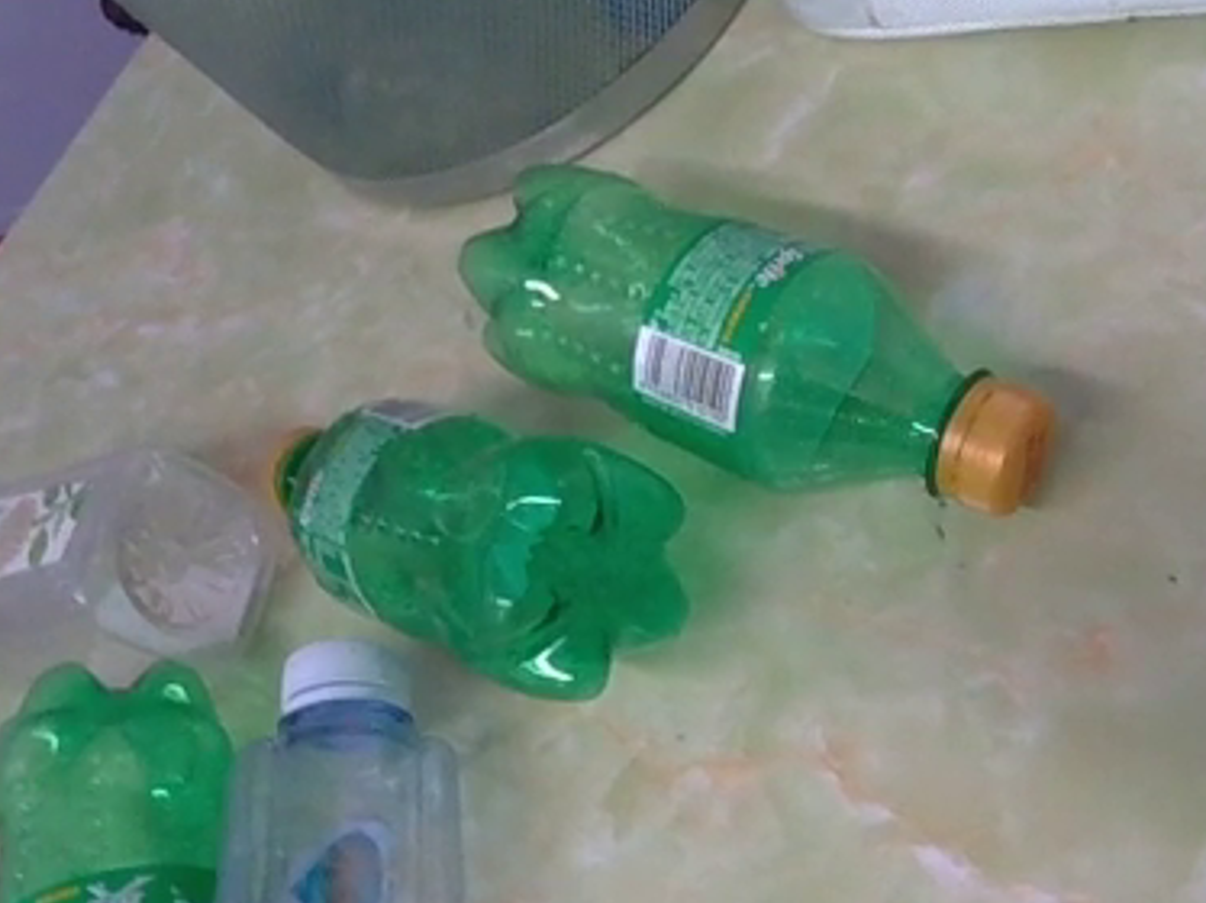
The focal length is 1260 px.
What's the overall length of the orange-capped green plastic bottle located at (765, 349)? approximately 15.7 cm
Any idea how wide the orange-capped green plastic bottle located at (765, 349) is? approximately 5.7 cm
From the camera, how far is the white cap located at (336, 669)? approximately 32.0 cm
